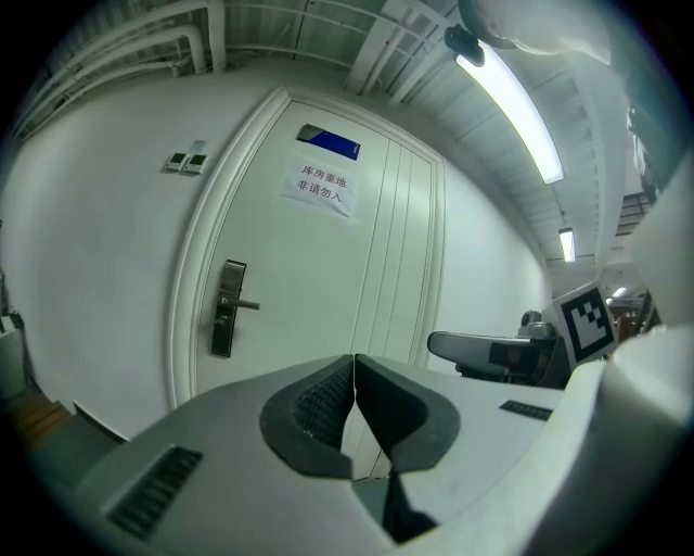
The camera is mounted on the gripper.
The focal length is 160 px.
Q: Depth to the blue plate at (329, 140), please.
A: I'd say 24.8 inches.
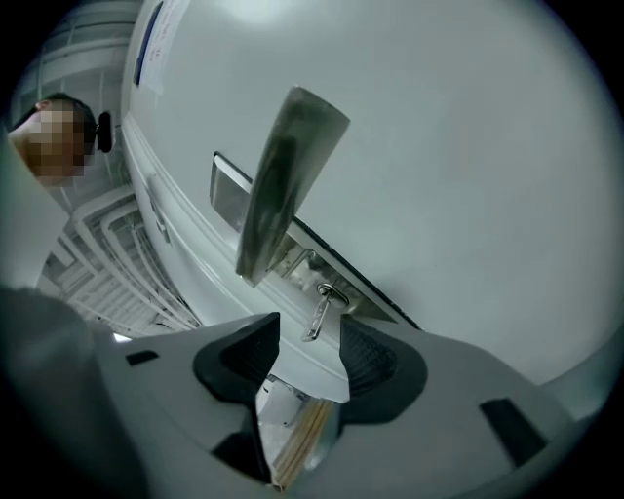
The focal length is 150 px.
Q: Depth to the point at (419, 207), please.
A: I'd say 3.3 inches.
